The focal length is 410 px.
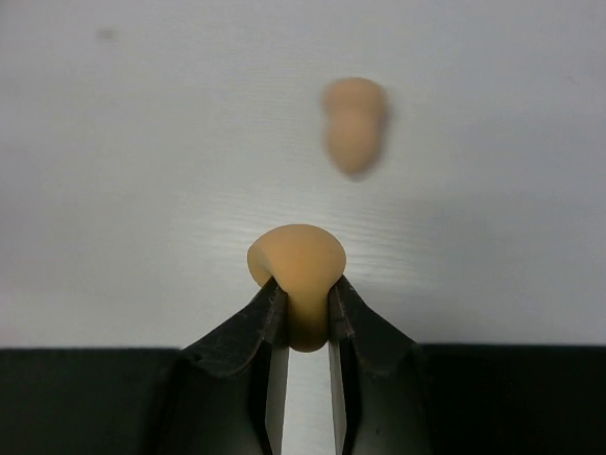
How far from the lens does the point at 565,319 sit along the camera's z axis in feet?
0.73

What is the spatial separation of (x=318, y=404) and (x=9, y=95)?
333 mm

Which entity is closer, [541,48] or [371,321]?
[371,321]

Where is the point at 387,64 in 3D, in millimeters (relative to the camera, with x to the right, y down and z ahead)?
(56, -108, 268)

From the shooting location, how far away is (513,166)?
9.50 inches

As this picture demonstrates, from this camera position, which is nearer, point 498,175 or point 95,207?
point 498,175

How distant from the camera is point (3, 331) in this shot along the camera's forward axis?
0.952 ft

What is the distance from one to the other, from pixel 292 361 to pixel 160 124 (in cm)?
18.8

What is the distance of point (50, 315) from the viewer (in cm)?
28.5

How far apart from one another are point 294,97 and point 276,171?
0.05 metres

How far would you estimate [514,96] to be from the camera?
0.25 meters

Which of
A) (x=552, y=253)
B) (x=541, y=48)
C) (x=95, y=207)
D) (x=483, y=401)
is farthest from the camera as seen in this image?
(x=95, y=207)

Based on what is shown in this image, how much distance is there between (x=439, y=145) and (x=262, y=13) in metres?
0.16

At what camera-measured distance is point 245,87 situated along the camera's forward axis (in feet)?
0.94

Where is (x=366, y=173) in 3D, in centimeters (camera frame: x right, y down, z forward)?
(4.0, -3.4, 25.8)

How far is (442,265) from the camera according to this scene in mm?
240

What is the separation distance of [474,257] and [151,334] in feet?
0.68

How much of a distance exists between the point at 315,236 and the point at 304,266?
0.050 feet

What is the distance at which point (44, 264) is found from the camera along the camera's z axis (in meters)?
0.29

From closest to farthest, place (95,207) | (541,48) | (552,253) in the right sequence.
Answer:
(552,253) → (541,48) → (95,207)

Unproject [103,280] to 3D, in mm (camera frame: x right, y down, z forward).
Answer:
(-136, 36, 282)

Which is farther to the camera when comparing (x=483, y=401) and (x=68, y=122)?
(x=68, y=122)

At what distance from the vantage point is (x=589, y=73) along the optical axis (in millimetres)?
242
